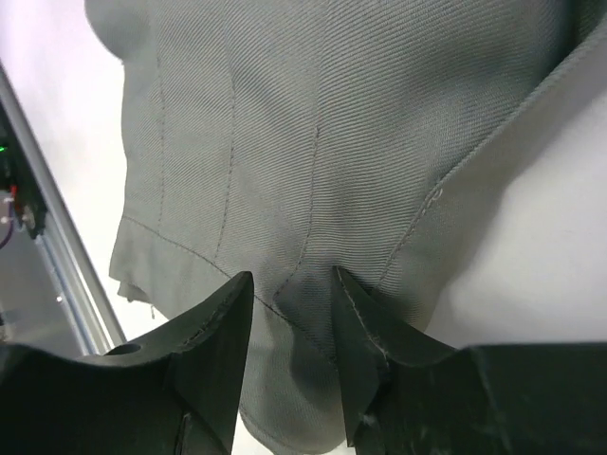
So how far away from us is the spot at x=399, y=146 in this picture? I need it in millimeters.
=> Depth: 102 millimeters.
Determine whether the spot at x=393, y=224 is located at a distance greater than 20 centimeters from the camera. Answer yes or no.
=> no
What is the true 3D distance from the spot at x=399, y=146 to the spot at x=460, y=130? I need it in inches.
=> It's about 0.6 inches.
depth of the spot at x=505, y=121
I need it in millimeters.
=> 89 millimeters from the camera.
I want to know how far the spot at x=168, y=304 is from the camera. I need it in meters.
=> The spot at x=168, y=304 sits about 0.212 meters away.
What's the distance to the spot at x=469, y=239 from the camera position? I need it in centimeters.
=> Close to 10.7 centimeters.
